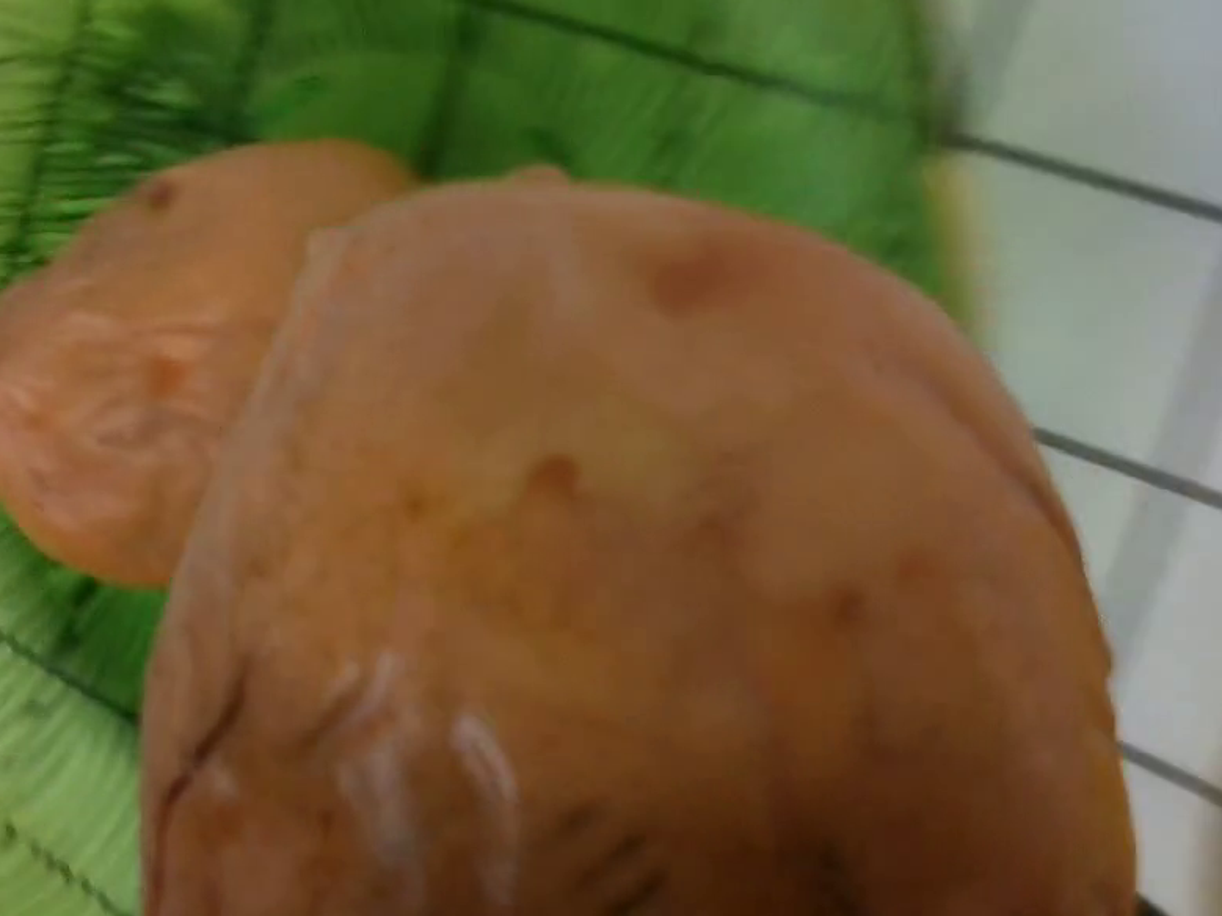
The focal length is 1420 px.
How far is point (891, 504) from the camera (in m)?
0.077
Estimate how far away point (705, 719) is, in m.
0.070
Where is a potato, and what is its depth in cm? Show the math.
Location: (93, 410)
Edge pixels: (23, 530), (261, 146)
Size in the image = sqrt((261 - 23)^2 + (530 - 146)^2) = 452 px
Actual size ≈ 8.1 cm
Distance from the camera = focal length * actual size / size in the image = 1420 * 8.1 / 452 = 25.4 cm
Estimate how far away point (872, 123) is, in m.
0.249
